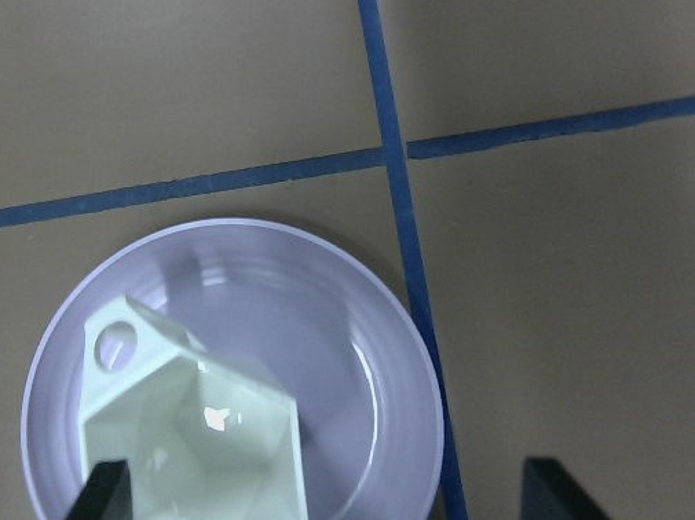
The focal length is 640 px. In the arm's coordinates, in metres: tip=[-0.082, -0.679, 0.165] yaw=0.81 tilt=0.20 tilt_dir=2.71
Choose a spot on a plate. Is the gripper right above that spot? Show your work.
Plate: at (266, 292)
Going straight down, the gripper lands at: (326, 377)
Offset right in the image: about -0.029 m
Offset up in the image: about 0.042 m
Image right, in the arm's axes = (cos(yaw), sin(yaw)) = (cos(0.81), sin(0.81)) = (0.689, 0.724)
Image up, in the arm's axes = (-sin(yaw), cos(yaw)) = (-0.724, 0.689)
Move = offset right * image right + offset up * image up = -0.029 * (0.689, 0.724) + 0.042 * (-0.724, 0.689) = (-0.050, 0.008) m
New position = tip + move = (-0.082, -0.679) + (-0.050, 0.008) = (-0.132, -0.671) m
Length of the move = sqrt((-0.050)^2 + 0.008^2) = 0.051 m
Lined up (within 0.02 m)? 0.051 >= 0.02, so no
